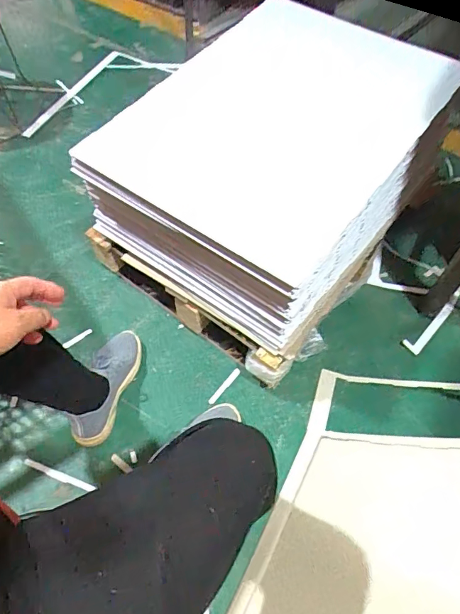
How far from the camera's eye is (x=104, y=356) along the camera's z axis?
0.903 m

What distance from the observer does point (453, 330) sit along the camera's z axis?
0.999 metres

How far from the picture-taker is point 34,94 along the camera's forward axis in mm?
1295

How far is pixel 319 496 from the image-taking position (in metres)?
0.840

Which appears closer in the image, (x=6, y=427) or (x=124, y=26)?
(x=6, y=427)

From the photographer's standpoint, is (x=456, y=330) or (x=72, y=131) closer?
(x=456, y=330)

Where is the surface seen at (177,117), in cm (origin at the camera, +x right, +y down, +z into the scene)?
(-11.1, -40.2, 96.5)

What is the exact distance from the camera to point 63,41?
139.6 cm

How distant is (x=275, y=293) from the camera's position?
28.03 inches

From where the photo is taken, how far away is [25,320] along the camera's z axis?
0.434 meters

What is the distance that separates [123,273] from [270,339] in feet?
1.515

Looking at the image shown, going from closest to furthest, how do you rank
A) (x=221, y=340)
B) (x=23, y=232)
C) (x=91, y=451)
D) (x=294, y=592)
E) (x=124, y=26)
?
(x=294, y=592)
(x=91, y=451)
(x=221, y=340)
(x=23, y=232)
(x=124, y=26)

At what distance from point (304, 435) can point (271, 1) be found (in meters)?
0.908

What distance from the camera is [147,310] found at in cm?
104.3

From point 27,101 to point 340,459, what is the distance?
4.214ft

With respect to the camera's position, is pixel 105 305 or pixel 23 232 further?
pixel 23 232

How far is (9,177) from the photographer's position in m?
1.218

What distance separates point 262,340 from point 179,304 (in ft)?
0.686

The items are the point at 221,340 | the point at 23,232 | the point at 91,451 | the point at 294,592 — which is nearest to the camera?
the point at 294,592

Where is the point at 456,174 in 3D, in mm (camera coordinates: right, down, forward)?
(624, -365, 1263)

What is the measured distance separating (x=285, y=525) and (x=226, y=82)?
3.018 feet

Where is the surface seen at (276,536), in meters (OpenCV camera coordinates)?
(0.082, 0.403, 0.781)

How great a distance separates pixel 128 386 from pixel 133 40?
42.27 inches
